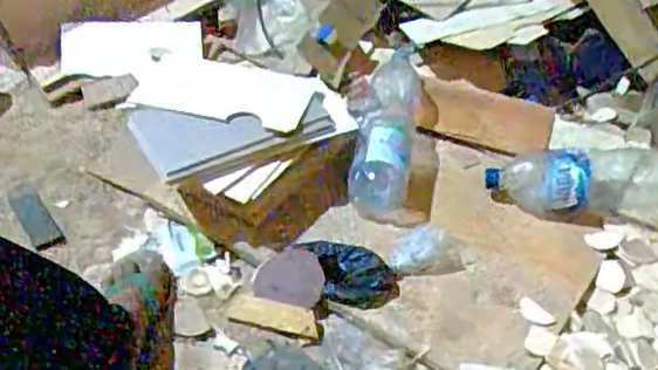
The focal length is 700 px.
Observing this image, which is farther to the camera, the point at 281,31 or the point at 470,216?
the point at 281,31

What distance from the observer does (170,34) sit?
118.8 centimetres

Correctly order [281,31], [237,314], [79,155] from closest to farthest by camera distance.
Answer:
1. [237,314]
2. [79,155]
3. [281,31]

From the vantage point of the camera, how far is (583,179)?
102.6 centimetres

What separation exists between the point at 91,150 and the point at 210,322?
1.018 ft

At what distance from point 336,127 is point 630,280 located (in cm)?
46.2

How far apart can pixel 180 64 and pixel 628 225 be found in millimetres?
784

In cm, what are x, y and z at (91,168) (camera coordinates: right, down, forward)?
(-34.0, -2.4, 101.0)

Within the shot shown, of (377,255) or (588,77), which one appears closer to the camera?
(377,255)

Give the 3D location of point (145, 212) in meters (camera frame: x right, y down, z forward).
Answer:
(-0.261, 0.039, 1.005)

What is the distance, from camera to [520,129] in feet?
4.12

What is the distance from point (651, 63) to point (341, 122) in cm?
54.1

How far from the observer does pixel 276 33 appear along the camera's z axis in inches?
51.39

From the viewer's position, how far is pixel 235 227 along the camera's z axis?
964mm

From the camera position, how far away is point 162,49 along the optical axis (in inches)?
48.27

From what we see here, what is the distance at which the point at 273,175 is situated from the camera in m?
0.92

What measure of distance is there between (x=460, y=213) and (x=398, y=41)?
1.524 ft

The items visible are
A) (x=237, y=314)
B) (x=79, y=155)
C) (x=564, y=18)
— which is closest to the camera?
(x=237, y=314)

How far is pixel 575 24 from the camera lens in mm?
1173

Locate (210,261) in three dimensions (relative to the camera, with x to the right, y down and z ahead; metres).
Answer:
(-0.163, 0.105, 0.963)

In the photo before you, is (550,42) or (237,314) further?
(550,42)

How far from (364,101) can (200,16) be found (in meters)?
0.31

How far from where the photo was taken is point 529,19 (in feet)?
3.95
